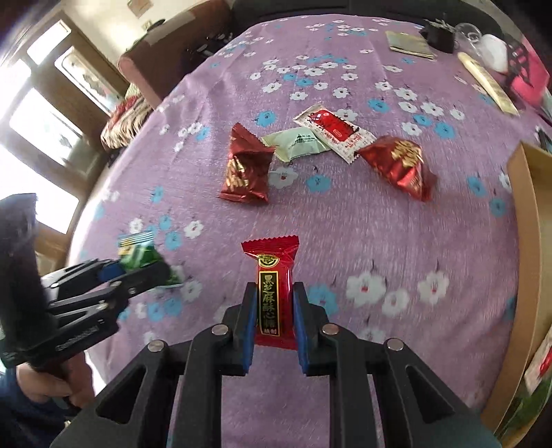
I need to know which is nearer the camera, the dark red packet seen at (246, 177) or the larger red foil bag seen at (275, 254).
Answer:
larger red foil bag
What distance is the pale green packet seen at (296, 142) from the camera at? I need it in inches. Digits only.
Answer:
6.3
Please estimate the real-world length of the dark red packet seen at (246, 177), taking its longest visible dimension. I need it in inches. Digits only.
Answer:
2.2
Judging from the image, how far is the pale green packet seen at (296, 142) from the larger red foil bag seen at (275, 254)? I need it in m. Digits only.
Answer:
0.095
